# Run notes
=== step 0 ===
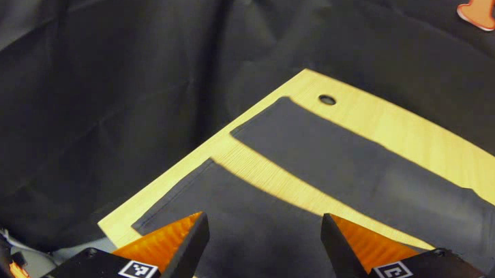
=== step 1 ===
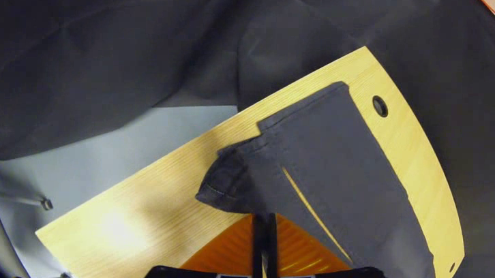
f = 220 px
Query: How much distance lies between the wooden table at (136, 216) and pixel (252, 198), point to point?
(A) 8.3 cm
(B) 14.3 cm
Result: B
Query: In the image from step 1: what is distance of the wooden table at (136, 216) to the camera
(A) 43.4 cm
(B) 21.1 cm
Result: B
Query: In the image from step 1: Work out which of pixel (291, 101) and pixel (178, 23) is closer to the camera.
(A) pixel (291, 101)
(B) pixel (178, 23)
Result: A
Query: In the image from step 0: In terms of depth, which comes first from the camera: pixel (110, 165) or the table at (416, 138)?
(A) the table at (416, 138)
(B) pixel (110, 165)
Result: A
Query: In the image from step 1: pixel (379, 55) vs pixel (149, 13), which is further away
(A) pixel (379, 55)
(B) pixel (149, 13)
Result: A
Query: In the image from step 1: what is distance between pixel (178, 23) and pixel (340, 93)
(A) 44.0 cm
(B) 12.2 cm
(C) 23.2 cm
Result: A
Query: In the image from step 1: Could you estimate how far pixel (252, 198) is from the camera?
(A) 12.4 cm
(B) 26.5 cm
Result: B
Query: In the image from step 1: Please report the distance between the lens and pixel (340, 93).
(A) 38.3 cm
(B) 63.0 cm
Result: A
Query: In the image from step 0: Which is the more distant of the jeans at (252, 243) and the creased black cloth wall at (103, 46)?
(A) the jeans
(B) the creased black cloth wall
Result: B
